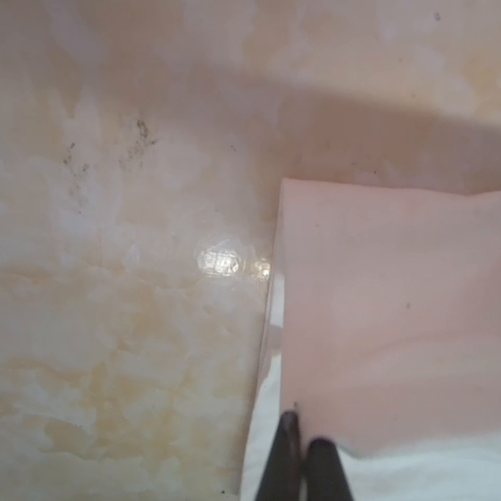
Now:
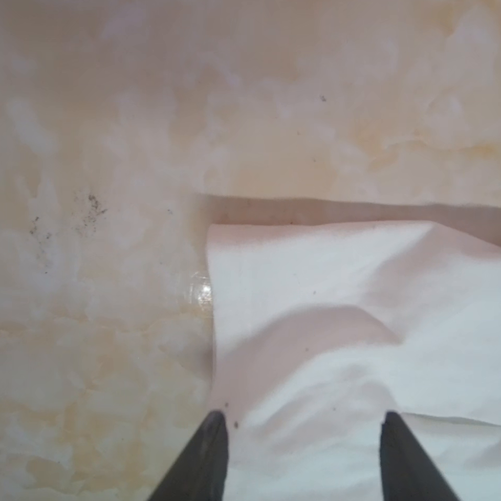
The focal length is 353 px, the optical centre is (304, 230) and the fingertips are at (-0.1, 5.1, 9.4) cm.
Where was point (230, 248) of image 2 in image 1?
[308, 212]
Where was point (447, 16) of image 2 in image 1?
out of view
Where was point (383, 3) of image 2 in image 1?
out of view
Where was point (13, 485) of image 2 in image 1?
[29, 447]
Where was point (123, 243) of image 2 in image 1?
[174, 183]
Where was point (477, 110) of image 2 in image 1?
out of view
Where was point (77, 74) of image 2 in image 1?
out of view
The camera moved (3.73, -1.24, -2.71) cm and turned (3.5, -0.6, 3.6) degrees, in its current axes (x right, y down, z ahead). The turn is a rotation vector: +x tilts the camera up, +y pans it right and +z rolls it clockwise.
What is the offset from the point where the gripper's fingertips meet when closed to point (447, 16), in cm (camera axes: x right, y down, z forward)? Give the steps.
Same point in image 1: out of view, so can't triangulate
Estimated depth ≈ 15.2 cm
Right of the camera ≈ 6.2 cm
Down from the camera ≈ -8.7 cm
From the fingertips = (right, down, depth) - fingertips = (6.2, -8.7, 15.2) - (-0.1, 5.1, 9.4) = (6.3, -13.8, 5.8) cm
Between the fingers? no
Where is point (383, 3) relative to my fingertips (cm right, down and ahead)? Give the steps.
Same point in image 1: out of view, so can't triangulate
Estimated depth ≈ 15.0 cm
Right of the camera ≈ 3.4 cm
Down from the camera ≈ -9.0 cm
From the fingertips = (right, down, depth) - fingertips = (3.4, -9.0, 15.0) - (-0.1, 5.1, 9.4) = (3.5, -14.1, 5.6) cm
Between the fingers? no
